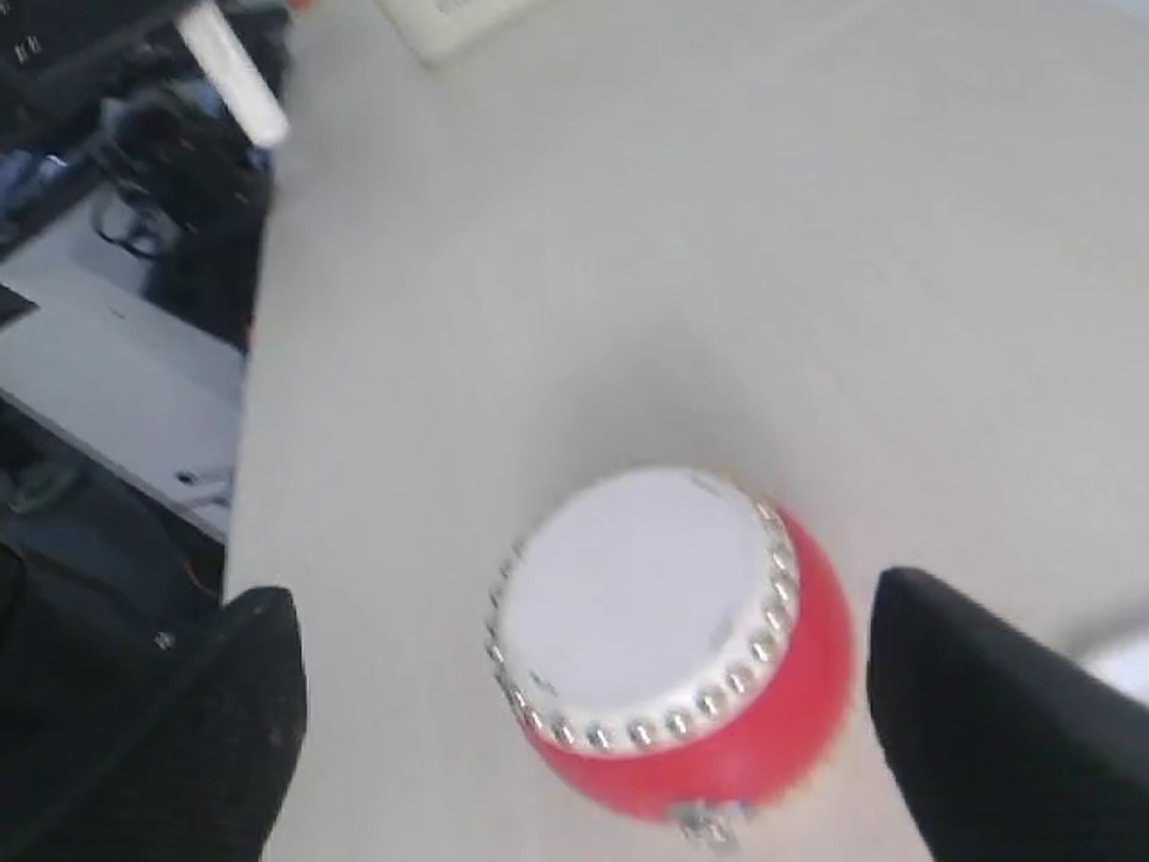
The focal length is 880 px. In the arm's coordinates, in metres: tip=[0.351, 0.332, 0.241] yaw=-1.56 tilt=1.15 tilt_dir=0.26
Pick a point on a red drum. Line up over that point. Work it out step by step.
Red drum: pixel (656, 629)
Where the gripper would land: below the image
Offset right in the image ≈ -0.052 m
Offset up in the image ≈ 0.090 m
Image right, in the arm's axes = (cos(yaw), sin(yaw)) = (cos(-1.56), sin(-1.56)) = (0.011, -1.000)
Image up, in the arm's axes = (-sin(yaw), cos(yaw)) = (1.000, 0.011)
Move = offset right * image right + offset up * image up = -0.052 * (0.011, -1.000) + 0.090 * (1.000, 0.011) = (0.089, 0.053) m
Goal = tip + move = (0.351, 0.332) + (0.089, 0.053) = (0.440, 0.385) m
Distance to move = sqrt(0.089^2 + 0.053^2) = 0.104 m
Already lined up (within 0.02 m)? 0.104 >= 0.02, so no
